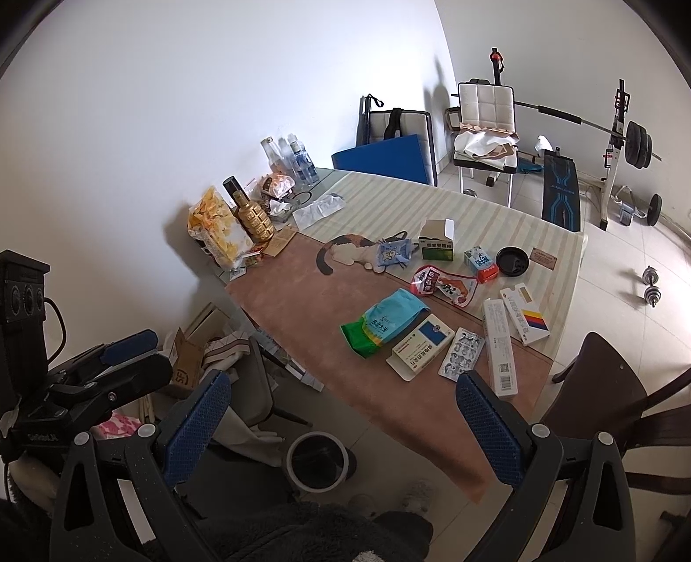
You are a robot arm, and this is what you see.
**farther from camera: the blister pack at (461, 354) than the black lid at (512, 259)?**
nope

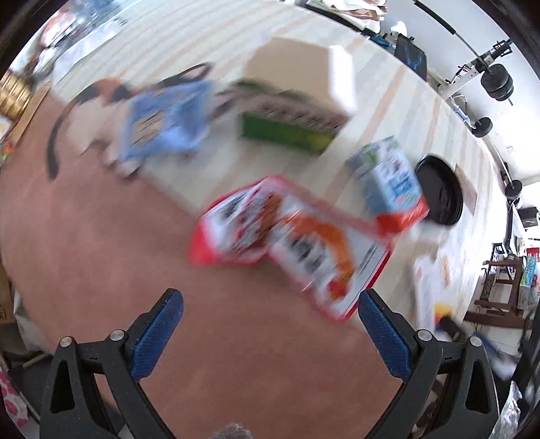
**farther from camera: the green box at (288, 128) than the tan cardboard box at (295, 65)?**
yep

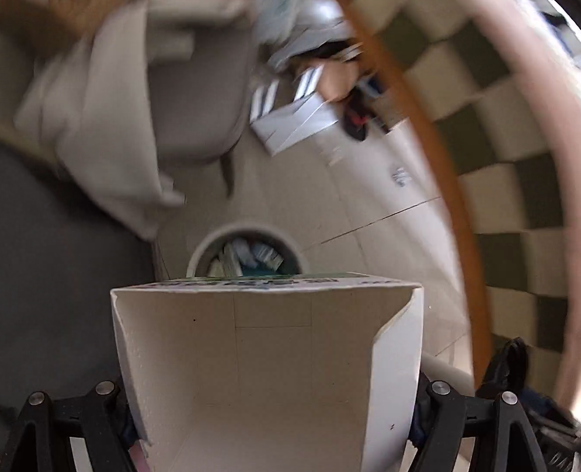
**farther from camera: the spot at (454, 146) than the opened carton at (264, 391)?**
yep

